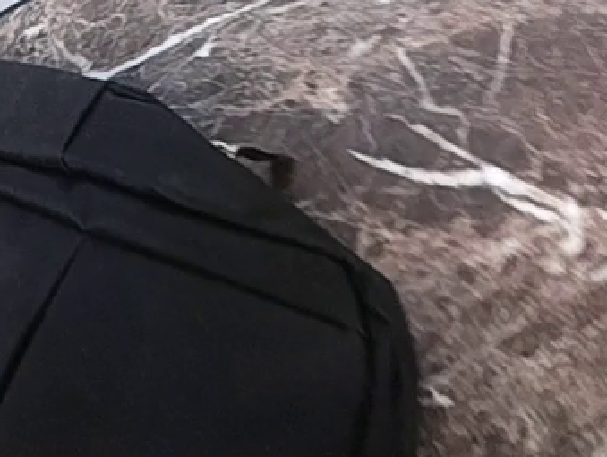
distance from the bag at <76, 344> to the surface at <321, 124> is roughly 11.3cm
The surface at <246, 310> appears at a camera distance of 15.2cm.
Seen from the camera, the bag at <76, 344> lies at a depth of 15.9cm.
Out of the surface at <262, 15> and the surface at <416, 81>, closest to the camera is the surface at <416, 81>.
